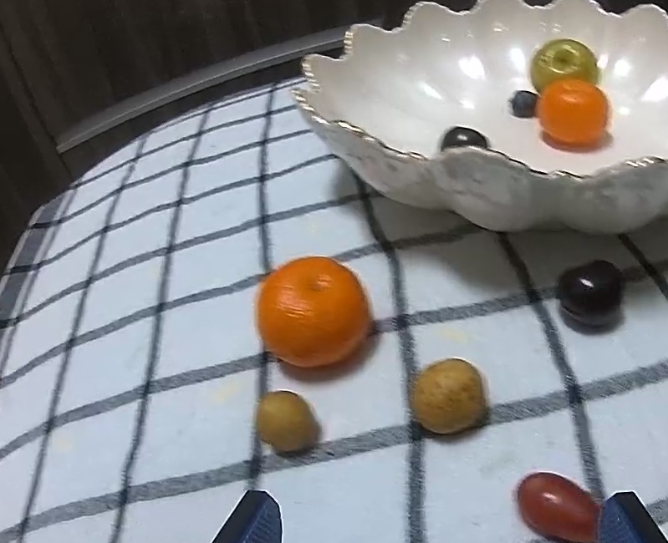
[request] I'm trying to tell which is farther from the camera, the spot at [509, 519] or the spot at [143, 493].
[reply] The spot at [143, 493] is more distant.
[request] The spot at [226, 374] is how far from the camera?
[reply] It's roughly 22 centimetres from the lens.
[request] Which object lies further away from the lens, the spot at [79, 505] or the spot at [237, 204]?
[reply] That would be the spot at [237, 204].
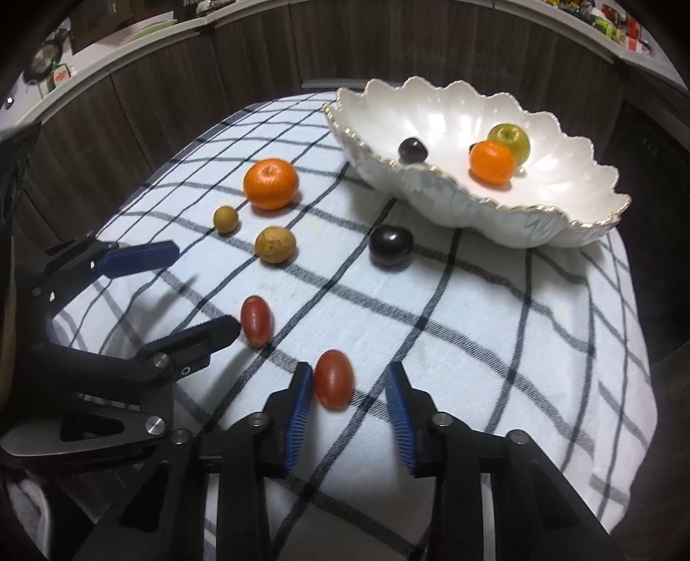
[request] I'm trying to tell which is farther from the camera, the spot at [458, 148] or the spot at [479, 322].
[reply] The spot at [458, 148] is more distant.
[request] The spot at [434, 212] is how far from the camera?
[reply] It's roughly 14 centimetres from the lens.
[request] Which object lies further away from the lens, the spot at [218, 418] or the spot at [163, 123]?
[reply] That would be the spot at [163, 123].
